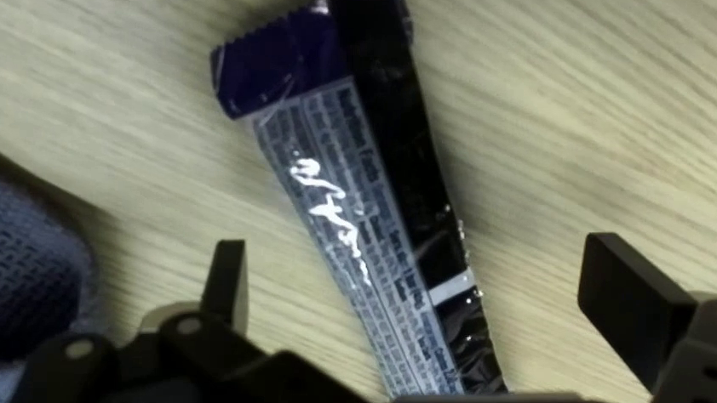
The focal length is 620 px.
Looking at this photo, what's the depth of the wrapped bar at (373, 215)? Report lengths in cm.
Approximately 15.2 centimeters.
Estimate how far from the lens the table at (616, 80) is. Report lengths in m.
0.155 meters, roughly.
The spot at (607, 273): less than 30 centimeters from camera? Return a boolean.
True
